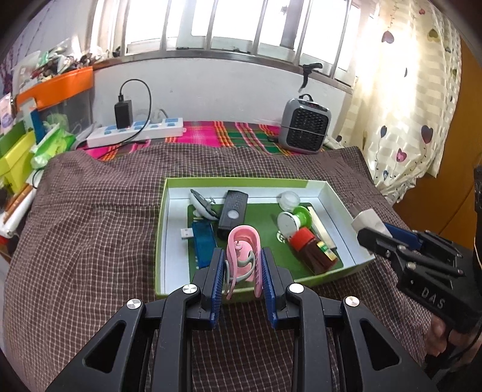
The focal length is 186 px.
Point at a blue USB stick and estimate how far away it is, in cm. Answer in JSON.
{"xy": [203, 241], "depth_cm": 18.3}
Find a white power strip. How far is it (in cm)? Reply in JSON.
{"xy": [135, 129], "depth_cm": 35.9}
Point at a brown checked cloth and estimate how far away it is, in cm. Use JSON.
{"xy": [99, 217], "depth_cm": 19.4}
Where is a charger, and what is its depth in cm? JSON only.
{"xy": [368, 222], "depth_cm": 14.1}
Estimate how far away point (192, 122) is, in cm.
47.9
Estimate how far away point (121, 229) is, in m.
0.195
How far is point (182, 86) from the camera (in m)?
0.456
